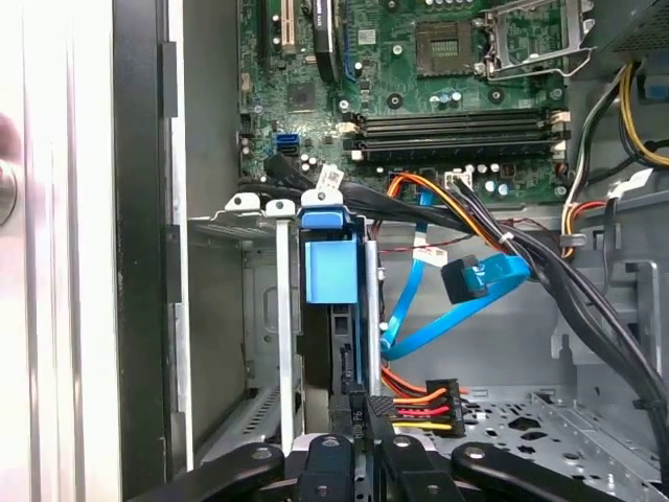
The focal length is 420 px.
* **true distance the point at (665, 127) to the point at (393, 36):** 0.214m
* **distance camera to the point at (286, 37):** 0.309m
* **the point at (475, 198) z distance from camera:** 0.261m
